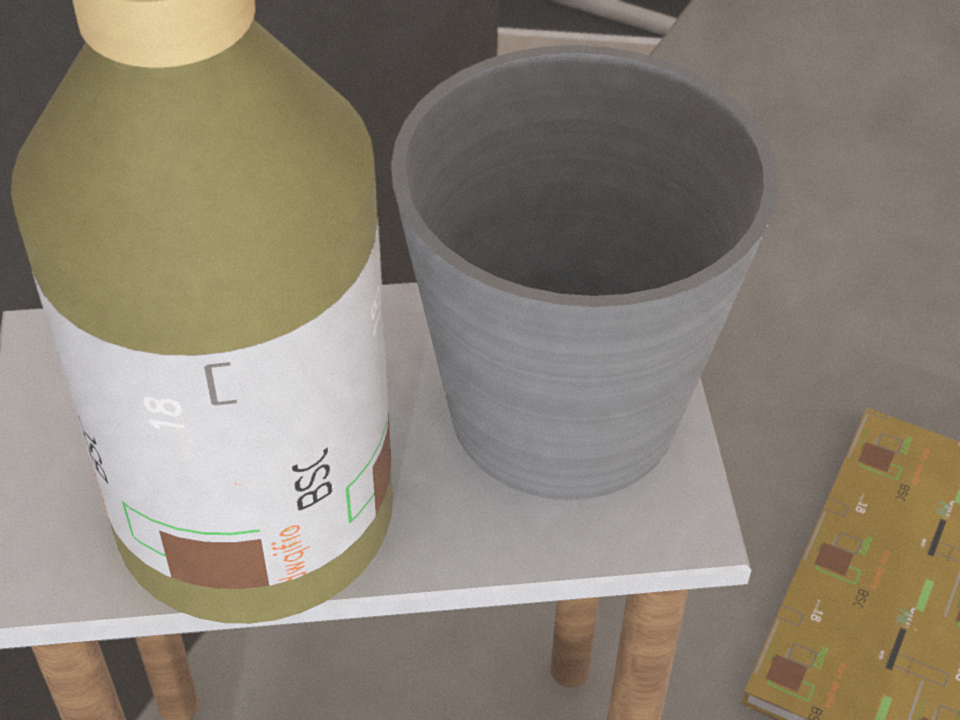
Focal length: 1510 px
The cup located at <577, 219>: more than 50 centimetres from the lens or not?
No.

Let me check the distance from the point at <529, 329> to the cup located at <577, 219>.
7.9 centimetres.

How far from the camera would you say the point at <529, 329> is?
31.0 centimetres.

Find the depth of the point at <779, 407>.
65.9 centimetres.

Pick the farther one: the point at <318, 345> or the point at <865, 262>.
The point at <865, 262>.

Which object lies further away from the lens, the point at <259, 574> or the point at <954, 126>?
The point at <954, 126>.

